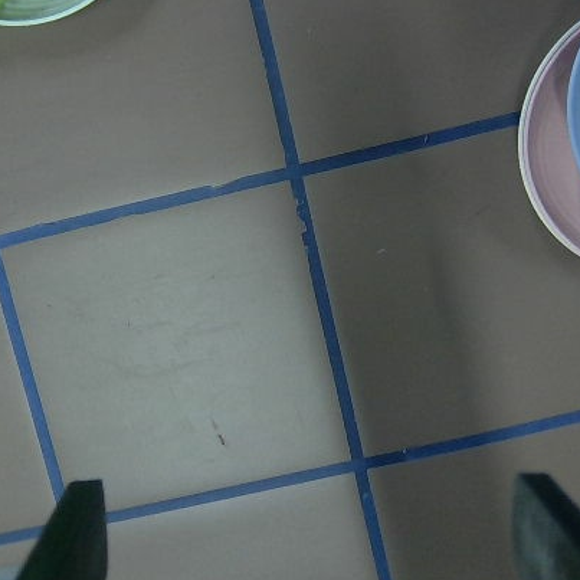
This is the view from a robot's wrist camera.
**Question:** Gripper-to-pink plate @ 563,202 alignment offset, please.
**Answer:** Right by 21.4cm, then up by 5.6cm.

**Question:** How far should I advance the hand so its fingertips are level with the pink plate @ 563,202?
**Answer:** 34.3cm.

